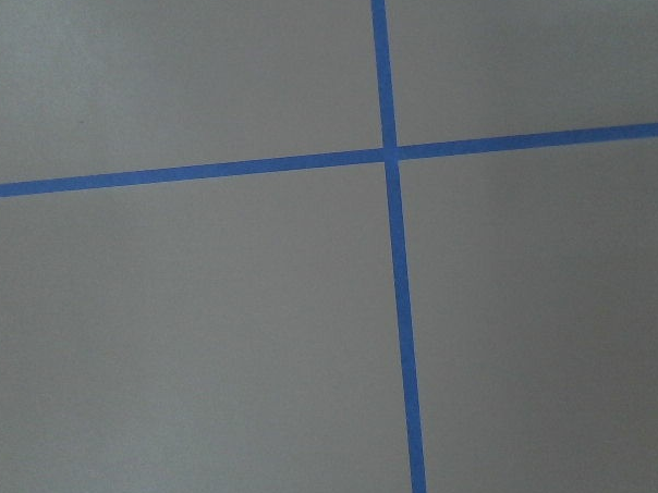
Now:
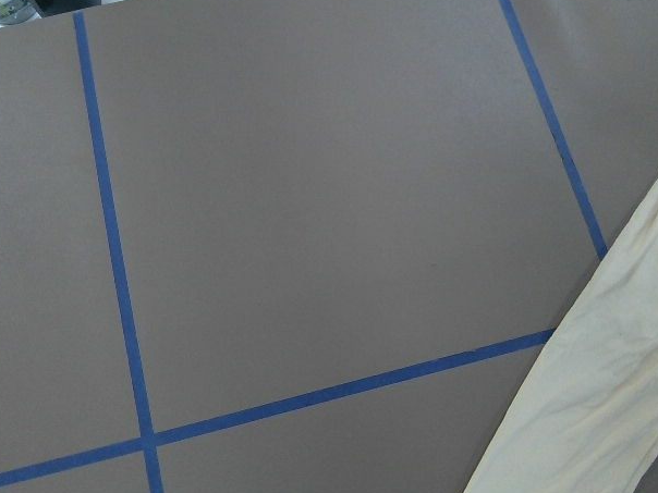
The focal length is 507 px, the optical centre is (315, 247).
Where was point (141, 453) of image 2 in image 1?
[382, 164]
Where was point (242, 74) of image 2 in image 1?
out of view
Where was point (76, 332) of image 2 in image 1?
[317, 28]
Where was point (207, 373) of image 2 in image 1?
[461, 94]
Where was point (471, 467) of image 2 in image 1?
out of view
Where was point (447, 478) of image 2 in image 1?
out of view
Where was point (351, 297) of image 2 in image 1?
[643, 31]
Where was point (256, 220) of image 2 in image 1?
out of view
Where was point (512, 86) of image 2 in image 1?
out of view
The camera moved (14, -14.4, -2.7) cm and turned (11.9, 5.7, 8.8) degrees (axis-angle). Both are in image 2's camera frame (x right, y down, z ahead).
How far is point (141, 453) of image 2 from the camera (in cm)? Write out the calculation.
Same point in image 1: (382, 164)
Lens distortion: small
With the camera's turn undone = (382, 164) rotated by (-11.9, -5.7, -8.8) degrees = (325, 265)
Disparity in y = 265 − 453 = -188 px
Pixels from centre = 265 − 247 = 18 px
Depth = (focal length × move down − pixels from centre × move ahead) / disparity = (507 × (-14.4) − 18 × (-2.7)) / (-188) = (-7300.8 − (-48.6)) / (-188) = -7252.2 / (-188) = 38.6 cm
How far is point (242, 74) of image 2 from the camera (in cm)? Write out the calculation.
Same point in image 1: out of view, so can't triangulate
Depth ≈ 46.5 cm
